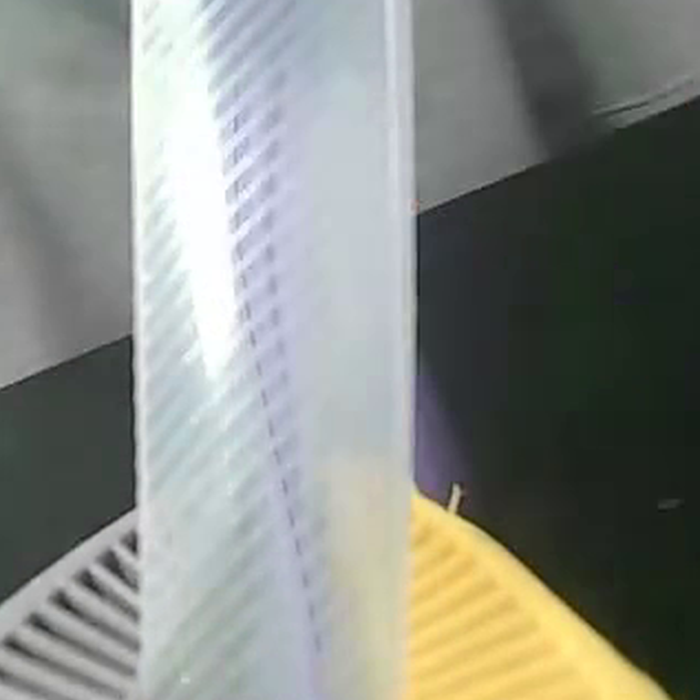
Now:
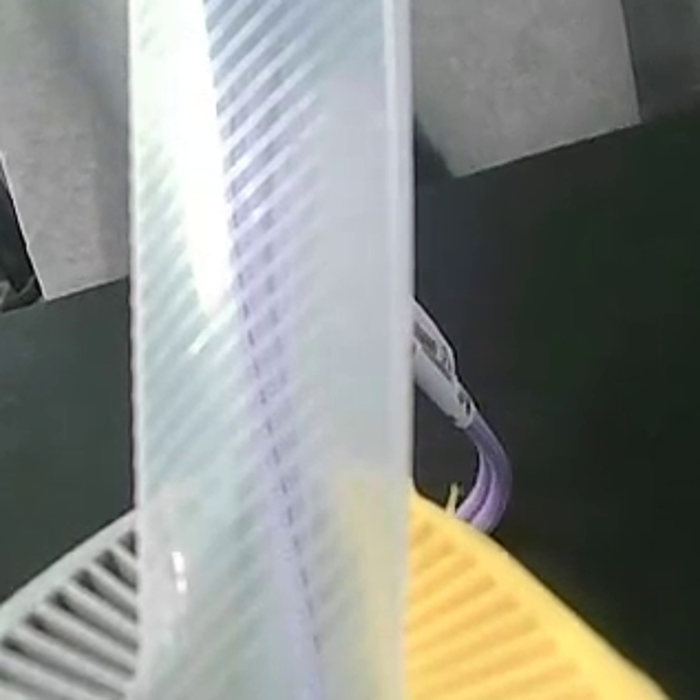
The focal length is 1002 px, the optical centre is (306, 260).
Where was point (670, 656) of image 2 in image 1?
hidden
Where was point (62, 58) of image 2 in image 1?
out of view
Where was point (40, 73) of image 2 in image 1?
out of view
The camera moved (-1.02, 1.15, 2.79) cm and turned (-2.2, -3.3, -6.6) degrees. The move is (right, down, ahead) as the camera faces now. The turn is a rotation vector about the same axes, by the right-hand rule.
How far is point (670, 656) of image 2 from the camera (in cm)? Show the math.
Same point in image 1: hidden, so can't triangulate
Depth: about 24.6 cm
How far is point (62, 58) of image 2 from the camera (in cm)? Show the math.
Same point in image 1: out of view, so can't triangulate
Depth: about 57.4 cm
